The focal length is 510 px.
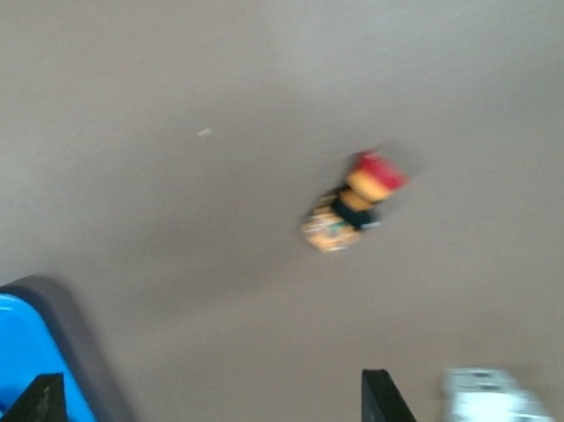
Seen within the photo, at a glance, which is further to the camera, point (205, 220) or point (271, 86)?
point (205, 220)

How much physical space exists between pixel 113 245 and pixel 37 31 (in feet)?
0.597

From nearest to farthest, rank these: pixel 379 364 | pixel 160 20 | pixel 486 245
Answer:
pixel 160 20
pixel 486 245
pixel 379 364

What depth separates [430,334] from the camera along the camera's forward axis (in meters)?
0.431

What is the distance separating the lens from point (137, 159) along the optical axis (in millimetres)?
401

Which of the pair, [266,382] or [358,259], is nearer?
[358,259]

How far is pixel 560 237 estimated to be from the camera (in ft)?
1.329

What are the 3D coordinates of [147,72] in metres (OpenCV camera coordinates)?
(-0.104, -0.108, 0.383)

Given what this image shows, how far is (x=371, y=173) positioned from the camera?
0.365 m

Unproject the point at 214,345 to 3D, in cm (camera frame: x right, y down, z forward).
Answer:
(-6.0, 11.8, 44.3)

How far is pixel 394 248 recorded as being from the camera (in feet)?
1.354

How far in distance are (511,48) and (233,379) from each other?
0.348 metres

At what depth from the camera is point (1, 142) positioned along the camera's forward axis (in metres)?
0.401

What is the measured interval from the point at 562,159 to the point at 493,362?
0.175 m

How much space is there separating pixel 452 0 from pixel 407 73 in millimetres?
58

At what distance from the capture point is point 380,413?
12.9cm

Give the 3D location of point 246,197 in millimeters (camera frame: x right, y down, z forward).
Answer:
(-29, -11, 406)

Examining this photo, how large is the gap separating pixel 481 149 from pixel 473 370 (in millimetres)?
186

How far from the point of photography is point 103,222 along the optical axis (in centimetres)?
41.6

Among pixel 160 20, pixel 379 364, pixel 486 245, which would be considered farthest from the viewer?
pixel 379 364

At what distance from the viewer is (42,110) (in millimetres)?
393

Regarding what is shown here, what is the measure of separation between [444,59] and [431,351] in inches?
9.33

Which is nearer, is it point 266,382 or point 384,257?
point 384,257
